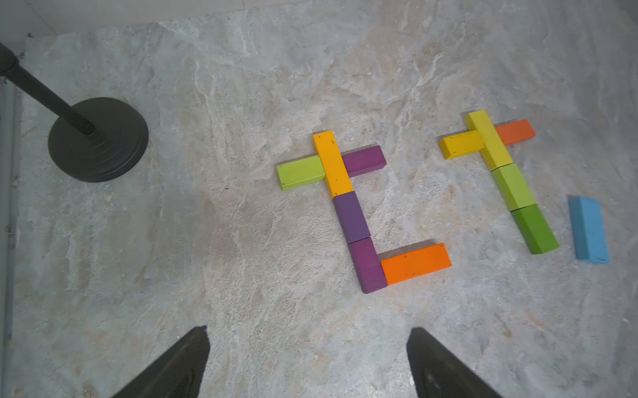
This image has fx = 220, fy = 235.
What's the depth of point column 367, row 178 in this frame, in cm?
31 cm
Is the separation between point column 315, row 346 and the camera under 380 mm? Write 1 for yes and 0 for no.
1
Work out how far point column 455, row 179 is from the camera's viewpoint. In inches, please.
13 in
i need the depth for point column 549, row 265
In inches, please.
12 in
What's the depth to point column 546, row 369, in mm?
263 mm
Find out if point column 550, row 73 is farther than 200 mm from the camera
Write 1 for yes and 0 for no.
1
